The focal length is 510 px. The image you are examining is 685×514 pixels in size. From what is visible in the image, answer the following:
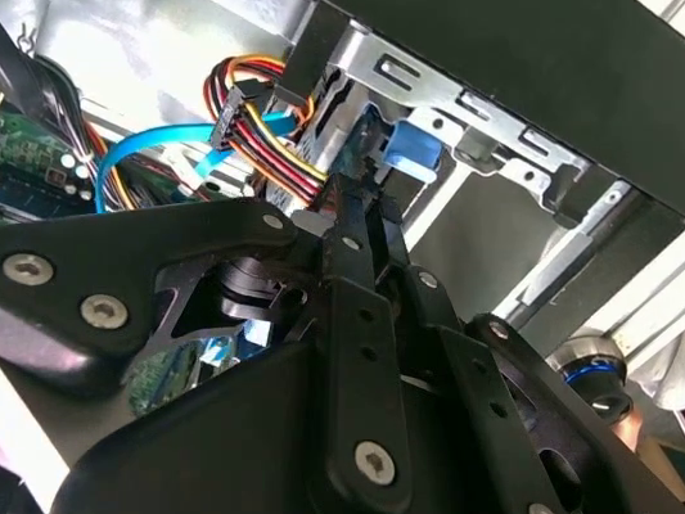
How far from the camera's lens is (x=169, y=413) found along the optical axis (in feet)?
0.212

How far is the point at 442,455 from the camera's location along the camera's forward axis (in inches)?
3.15

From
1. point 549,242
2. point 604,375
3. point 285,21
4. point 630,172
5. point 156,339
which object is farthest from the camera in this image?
point 604,375

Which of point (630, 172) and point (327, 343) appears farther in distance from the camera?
point (630, 172)

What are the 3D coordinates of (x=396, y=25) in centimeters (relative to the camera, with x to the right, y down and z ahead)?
(1.3, -5.4, 11.8)

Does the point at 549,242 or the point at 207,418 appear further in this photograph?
the point at 549,242

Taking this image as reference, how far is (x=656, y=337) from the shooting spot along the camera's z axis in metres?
0.447

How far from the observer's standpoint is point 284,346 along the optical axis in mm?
86

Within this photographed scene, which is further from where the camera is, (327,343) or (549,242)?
(549,242)

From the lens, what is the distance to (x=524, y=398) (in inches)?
4.24

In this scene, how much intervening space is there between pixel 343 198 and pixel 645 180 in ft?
0.287

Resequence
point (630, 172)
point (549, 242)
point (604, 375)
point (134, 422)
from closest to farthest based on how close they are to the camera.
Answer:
1. point (134, 422)
2. point (630, 172)
3. point (549, 242)
4. point (604, 375)

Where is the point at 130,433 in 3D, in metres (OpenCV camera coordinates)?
(-0.025, 0.021, 0.060)

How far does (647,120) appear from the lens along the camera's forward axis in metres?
0.137

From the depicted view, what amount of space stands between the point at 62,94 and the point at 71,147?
1.05 inches

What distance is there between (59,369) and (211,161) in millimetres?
190

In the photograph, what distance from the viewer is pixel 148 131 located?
178 mm

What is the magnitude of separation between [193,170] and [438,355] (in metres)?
0.188

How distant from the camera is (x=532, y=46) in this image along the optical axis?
0.405 feet

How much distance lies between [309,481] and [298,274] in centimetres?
5.1

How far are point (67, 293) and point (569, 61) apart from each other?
0.123 metres

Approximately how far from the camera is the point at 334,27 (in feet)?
0.397

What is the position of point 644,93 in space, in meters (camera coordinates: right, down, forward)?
(0.078, -0.042, 0.133)
